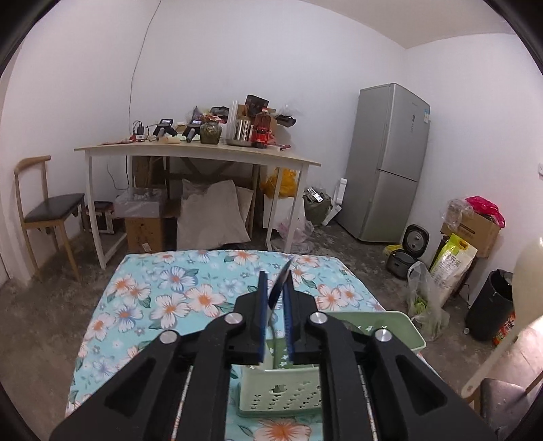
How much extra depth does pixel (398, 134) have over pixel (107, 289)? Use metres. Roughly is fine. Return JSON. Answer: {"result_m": 1.2}
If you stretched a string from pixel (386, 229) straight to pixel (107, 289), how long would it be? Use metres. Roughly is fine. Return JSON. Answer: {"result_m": 2.2}
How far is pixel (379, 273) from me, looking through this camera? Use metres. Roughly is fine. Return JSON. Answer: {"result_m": 1.5}
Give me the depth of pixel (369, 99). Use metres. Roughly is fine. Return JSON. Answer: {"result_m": 1.7}
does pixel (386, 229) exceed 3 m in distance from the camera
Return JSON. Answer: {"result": false}
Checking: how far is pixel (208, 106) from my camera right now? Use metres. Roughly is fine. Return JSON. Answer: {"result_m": 1.7}
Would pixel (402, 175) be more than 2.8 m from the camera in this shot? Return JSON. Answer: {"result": false}
